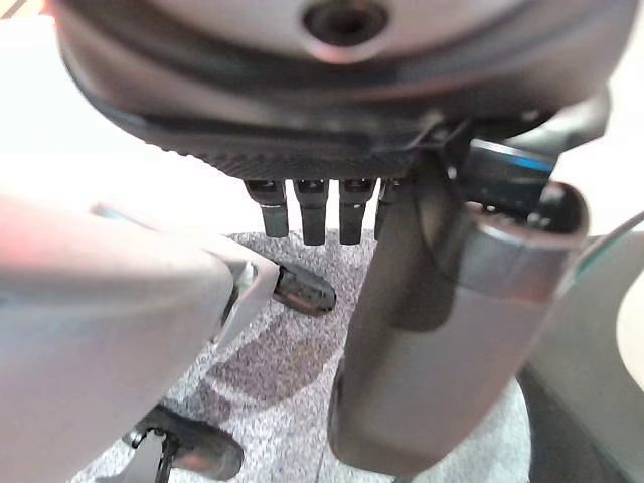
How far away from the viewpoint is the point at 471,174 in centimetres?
5.8

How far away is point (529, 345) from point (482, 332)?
0.01m

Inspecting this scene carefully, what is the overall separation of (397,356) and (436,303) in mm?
18

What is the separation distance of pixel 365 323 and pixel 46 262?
83 mm

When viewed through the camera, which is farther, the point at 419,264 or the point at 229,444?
the point at 229,444

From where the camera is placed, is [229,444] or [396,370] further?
[229,444]

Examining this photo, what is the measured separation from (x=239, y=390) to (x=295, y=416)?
0.356 ft

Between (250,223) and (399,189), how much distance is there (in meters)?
0.50

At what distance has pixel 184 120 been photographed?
5.7 cm

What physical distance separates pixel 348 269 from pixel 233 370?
0.886 ft

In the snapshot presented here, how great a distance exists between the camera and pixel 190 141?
0.207ft

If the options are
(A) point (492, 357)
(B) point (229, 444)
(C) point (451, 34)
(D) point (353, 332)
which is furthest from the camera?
(B) point (229, 444)

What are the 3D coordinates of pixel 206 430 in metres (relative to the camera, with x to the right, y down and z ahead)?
(-0.213, 0.288, 0.507)

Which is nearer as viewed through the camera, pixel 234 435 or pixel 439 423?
pixel 439 423

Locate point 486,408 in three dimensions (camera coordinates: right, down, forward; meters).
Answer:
(0.038, 0.038, 0.076)

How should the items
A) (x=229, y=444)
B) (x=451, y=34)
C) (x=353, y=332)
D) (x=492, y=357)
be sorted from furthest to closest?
1. (x=229, y=444)
2. (x=353, y=332)
3. (x=492, y=357)
4. (x=451, y=34)

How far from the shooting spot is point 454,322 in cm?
6.3

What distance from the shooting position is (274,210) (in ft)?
0.49

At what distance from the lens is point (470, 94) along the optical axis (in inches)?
1.99

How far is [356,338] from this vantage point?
0.09m

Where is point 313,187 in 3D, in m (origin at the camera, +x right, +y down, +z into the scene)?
(-0.011, -0.032, 0.143)

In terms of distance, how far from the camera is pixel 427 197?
62mm

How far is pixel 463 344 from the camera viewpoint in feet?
0.21
